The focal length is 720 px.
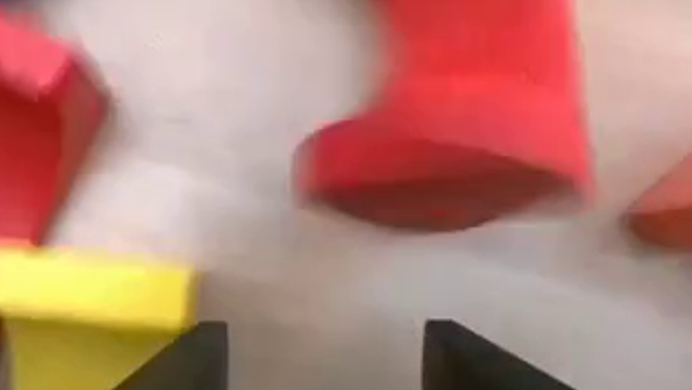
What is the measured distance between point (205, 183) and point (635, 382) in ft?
0.28

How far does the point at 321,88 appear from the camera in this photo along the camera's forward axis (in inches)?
5.18

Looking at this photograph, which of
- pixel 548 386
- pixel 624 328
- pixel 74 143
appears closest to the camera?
pixel 548 386

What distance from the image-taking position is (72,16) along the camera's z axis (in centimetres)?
12.6

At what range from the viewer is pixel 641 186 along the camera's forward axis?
5.47 inches

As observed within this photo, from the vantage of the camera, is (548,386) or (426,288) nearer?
(548,386)

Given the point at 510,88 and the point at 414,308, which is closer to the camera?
the point at 510,88

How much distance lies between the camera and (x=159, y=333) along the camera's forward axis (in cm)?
10.3

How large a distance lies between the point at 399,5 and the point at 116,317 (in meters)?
0.06

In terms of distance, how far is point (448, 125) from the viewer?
0.09 m

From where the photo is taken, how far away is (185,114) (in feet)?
0.42

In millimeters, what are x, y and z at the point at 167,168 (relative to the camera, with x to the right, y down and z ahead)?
(-32, -5, 126)

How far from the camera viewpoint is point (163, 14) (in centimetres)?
12.8

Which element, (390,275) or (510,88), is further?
(390,275)

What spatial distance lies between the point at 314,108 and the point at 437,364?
55mm

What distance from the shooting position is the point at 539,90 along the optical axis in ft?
0.32

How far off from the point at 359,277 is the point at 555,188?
0.139 feet

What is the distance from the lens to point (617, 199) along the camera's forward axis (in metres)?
0.14

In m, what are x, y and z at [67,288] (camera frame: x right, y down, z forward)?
(-0.039, 0.013, 0.096)

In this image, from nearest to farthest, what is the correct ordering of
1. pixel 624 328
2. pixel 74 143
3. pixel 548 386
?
pixel 548 386
pixel 74 143
pixel 624 328

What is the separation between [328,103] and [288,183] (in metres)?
0.02

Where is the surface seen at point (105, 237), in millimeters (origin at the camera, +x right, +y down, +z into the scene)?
(-43, 7, 123)
